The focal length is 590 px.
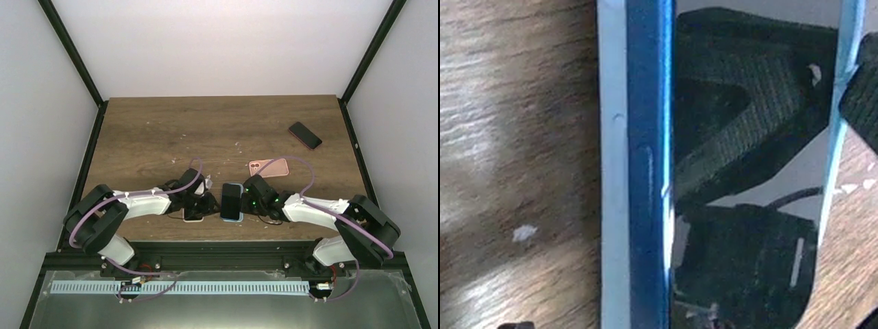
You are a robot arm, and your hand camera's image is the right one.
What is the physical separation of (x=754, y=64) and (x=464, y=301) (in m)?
0.068

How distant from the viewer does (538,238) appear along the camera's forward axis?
0.107 metres

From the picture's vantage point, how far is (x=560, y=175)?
0.349 ft

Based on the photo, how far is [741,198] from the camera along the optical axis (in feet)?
0.397

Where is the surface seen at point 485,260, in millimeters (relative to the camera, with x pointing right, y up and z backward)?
(-30, -17, -100)

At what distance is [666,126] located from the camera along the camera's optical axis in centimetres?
8.8

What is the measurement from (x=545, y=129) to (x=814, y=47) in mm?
63

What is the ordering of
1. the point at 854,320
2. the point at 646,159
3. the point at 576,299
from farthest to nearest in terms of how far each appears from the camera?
the point at 854,320 → the point at 576,299 → the point at 646,159

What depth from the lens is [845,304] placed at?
234mm

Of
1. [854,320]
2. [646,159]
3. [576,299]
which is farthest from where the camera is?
[854,320]

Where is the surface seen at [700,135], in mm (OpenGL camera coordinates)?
(7, 5, -105)

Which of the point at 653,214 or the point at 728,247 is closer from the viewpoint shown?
the point at 653,214

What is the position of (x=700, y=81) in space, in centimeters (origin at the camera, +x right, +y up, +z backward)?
(0.7, 1.4, -10.1)

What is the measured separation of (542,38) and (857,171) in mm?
142

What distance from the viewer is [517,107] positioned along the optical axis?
0.311 feet

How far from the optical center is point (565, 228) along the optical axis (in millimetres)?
111

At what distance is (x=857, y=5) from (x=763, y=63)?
3.8 cm

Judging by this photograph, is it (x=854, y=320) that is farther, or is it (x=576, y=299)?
(x=854, y=320)

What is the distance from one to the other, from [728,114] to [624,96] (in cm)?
2.4

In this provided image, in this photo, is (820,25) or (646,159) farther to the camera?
(820,25)

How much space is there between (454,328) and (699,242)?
4.7cm

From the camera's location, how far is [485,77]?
3.50 inches

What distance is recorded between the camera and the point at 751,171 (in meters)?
0.122
